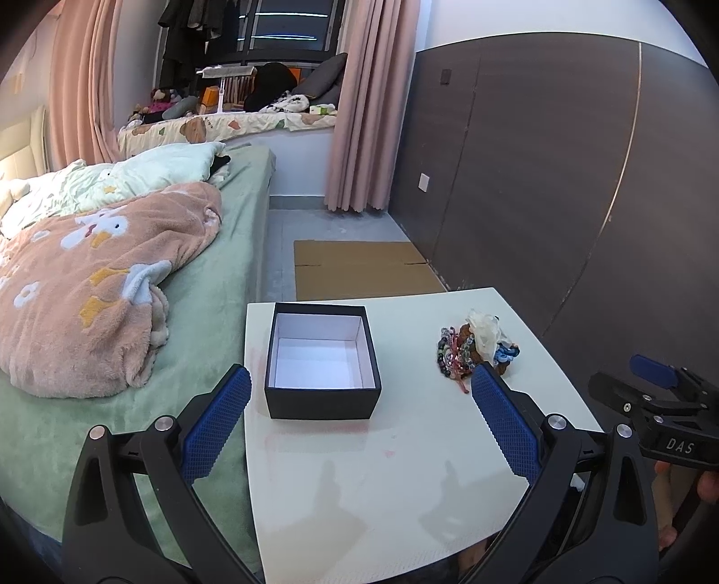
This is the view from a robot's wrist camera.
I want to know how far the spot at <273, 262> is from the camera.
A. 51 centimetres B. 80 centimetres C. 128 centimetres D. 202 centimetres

C. 128 centimetres

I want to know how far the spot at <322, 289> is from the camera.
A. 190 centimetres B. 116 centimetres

B. 116 centimetres

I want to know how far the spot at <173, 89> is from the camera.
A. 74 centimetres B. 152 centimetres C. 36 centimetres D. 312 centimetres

B. 152 centimetres

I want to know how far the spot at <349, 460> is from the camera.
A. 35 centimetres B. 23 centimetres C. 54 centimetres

B. 23 centimetres

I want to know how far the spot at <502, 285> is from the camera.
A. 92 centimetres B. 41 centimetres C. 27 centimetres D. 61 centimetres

A. 92 centimetres

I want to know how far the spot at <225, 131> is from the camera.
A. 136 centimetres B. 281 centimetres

A. 136 centimetres

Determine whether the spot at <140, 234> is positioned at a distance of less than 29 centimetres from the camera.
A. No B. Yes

A. No

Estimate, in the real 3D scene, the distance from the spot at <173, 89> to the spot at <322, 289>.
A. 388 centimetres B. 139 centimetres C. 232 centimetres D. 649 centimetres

C. 232 centimetres

